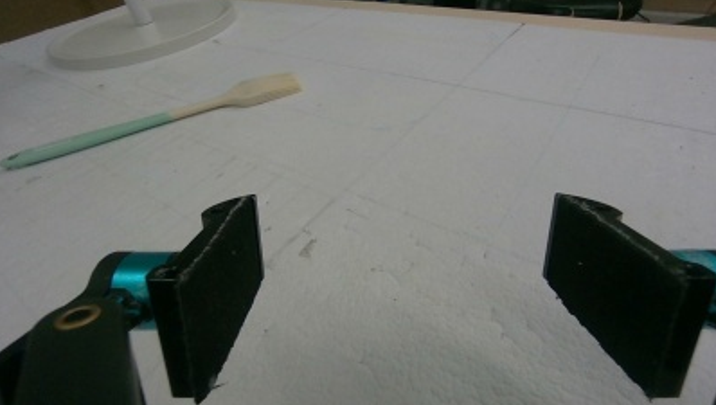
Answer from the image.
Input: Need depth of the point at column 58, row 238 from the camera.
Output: Approximately 19.3 centimetres
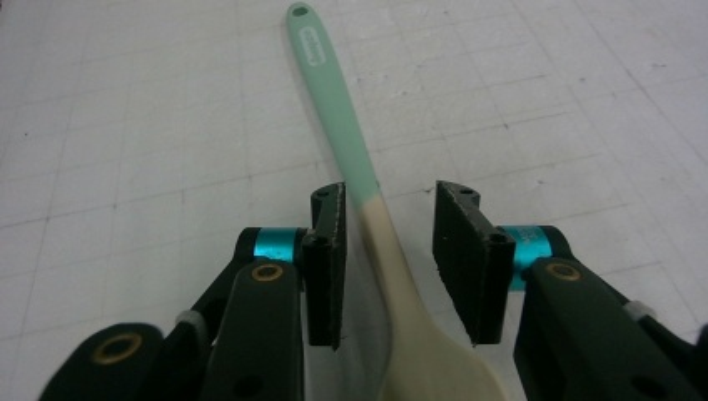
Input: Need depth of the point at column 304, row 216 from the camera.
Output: Approximately 11.6 centimetres
